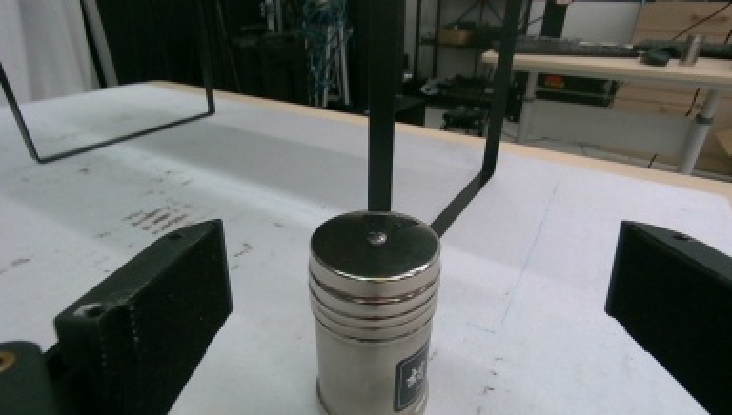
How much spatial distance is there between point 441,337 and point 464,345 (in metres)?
0.01

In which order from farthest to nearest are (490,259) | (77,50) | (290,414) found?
1. (77,50)
2. (490,259)
3. (290,414)

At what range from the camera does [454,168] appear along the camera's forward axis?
37.7 centimetres

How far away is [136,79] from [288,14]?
107.3 centimetres

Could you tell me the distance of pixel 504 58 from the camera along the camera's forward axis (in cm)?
32.0

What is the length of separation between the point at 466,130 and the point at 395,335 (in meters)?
1.62

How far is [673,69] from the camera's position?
1.04 metres

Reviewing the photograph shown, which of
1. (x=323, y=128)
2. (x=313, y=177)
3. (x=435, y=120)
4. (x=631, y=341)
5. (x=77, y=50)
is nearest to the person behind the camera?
(x=631, y=341)

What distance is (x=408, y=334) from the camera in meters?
0.12

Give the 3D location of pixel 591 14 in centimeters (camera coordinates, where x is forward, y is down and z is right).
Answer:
(253.3, -120.6, 140.8)

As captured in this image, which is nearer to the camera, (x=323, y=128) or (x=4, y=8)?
(x=323, y=128)

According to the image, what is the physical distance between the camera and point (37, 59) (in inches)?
61.32

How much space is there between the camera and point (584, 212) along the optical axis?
0.30 metres

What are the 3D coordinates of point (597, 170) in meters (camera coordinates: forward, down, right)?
(0.398, -0.036, 0.227)

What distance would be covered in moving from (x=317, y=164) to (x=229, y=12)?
2.19 m

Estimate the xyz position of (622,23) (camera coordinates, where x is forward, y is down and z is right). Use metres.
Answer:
(2.434, -1.106, 1.540)

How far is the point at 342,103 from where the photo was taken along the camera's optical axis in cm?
260.9

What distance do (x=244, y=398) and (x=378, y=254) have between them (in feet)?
0.31

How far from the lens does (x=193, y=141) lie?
0.44m

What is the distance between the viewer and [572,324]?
0.20m

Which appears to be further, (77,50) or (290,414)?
(77,50)

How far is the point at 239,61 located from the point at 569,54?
1.40 meters

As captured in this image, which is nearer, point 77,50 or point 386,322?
point 386,322
